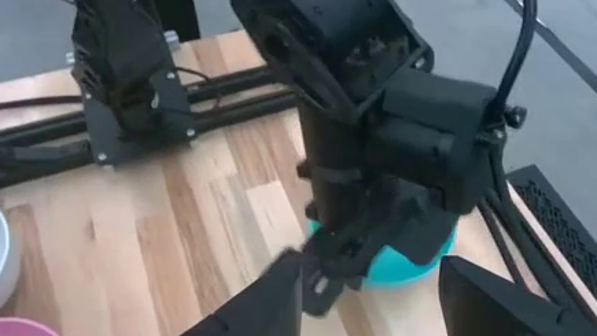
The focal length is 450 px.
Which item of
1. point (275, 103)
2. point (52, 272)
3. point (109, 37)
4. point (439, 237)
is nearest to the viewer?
point (439, 237)

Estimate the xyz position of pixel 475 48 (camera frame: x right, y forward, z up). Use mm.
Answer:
(844, 2098, 567)

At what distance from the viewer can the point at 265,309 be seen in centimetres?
7.5

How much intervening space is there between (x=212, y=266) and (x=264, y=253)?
0.059m

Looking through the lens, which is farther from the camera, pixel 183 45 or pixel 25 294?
pixel 183 45

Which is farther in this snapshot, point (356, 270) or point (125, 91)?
point (125, 91)

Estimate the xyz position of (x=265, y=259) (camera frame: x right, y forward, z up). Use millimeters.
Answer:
(-36, 495, -103)

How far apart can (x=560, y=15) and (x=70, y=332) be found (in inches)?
100.96

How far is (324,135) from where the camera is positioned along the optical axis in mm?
288

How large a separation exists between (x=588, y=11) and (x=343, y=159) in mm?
2593

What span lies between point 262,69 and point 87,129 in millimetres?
244

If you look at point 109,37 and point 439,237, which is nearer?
point 439,237

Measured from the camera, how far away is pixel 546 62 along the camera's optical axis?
2.024m

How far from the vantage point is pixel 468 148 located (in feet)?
0.761

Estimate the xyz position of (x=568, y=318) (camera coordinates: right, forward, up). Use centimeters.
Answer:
(4.3, 6.7, -2.4)

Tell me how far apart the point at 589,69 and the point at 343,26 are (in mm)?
2242

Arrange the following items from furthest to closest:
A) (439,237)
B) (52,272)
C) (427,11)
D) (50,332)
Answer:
(427,11) > (52,272) > (50,332) > (439,237)

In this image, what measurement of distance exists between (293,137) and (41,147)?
30.4 cm

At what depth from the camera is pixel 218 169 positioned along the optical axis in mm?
567

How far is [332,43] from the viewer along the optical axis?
23.3cm

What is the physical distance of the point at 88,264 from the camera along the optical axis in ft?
1.612

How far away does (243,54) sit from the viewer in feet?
2.234

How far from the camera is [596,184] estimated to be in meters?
1.615
